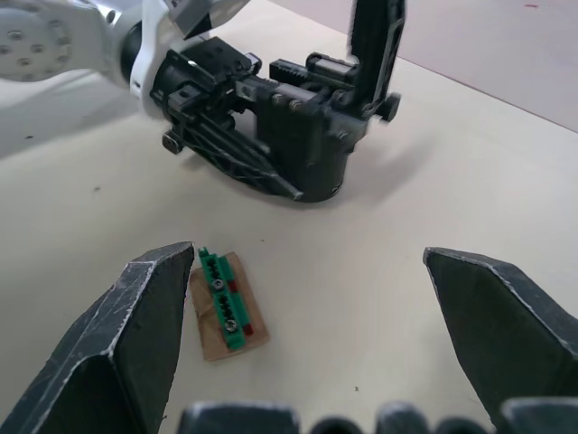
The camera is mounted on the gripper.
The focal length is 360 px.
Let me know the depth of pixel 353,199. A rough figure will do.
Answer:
Roughly 21 centimeters from the viewpoint.
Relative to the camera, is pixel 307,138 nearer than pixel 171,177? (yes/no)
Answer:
Yes
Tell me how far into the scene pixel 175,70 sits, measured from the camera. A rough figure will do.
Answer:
I'd estimate 19 centimeters.
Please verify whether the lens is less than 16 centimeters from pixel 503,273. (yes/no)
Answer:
Yes
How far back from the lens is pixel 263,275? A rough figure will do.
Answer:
About 18 centimeters from the camera.
